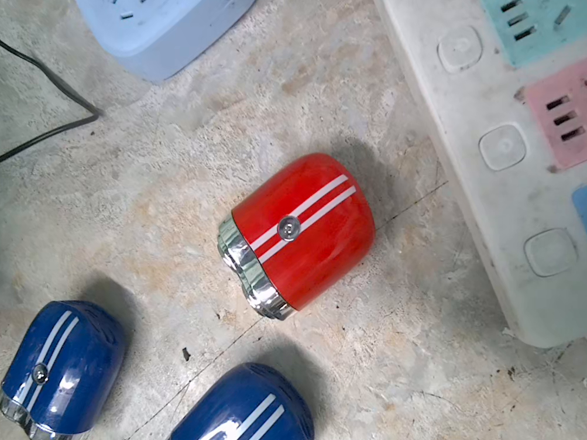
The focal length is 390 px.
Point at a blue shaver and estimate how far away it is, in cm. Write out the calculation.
Location: (67, 360)
Endpoints: (17, 351), (108, 395)
Size in pixels = sqrt((108 - 17)^2 + (395 - 351)^2) = 101 px
Real size: about 5.4 cm
Distance from the camera = focal length * real size / size in pixels = 390 * 5.4 / 101 = 20.9 cm
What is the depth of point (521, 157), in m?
0.155
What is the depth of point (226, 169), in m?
0.218
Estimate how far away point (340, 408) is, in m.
0.197
